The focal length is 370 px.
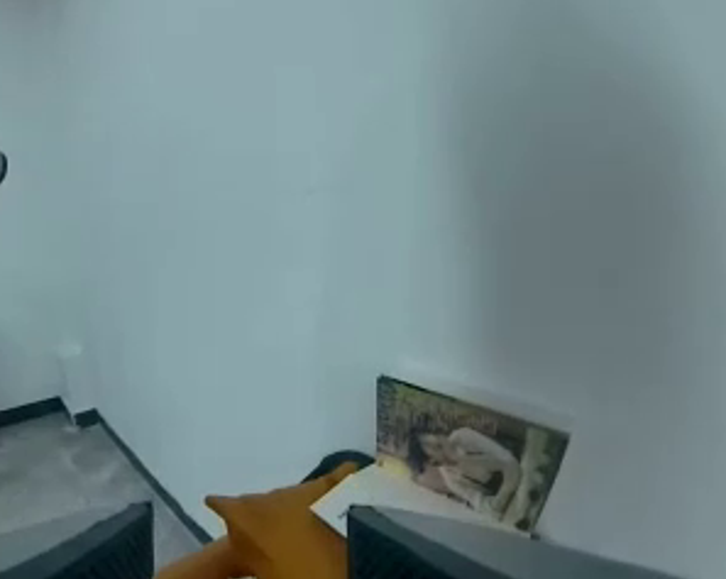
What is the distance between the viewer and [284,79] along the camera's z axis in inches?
20.64

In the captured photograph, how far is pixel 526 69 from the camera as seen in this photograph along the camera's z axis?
358mm

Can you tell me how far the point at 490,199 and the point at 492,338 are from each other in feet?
0.473

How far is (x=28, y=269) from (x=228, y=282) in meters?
1.506

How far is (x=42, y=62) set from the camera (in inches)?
49.50

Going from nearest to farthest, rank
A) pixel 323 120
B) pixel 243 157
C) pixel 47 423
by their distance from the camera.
pixel 323 120
pixel 243 157
pixel 47 423

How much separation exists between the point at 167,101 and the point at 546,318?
2.672 feet

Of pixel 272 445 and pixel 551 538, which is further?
pixel 272 445

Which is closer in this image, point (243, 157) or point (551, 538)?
point (551, 538)

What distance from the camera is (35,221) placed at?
133.4cm

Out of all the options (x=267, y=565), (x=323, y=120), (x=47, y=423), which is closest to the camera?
(x=267, y=565)

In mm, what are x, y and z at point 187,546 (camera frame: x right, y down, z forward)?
(-535, 862, 954)

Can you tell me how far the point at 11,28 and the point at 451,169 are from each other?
7.191 ft

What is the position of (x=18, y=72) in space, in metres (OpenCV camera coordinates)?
(-1.544, -1.158, 1.167)

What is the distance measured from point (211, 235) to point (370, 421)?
450 millimetres

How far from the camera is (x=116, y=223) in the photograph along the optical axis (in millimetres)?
941

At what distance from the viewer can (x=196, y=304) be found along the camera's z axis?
731 mm

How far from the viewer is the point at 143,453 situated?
3.627 feet

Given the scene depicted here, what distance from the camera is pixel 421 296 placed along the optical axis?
0.453m

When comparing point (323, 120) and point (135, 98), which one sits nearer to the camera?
point (323, 120)

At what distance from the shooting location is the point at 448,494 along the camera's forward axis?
43.0cm

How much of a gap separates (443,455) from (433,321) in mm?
157

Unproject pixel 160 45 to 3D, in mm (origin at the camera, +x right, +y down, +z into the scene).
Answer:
(-421, -589, 699)
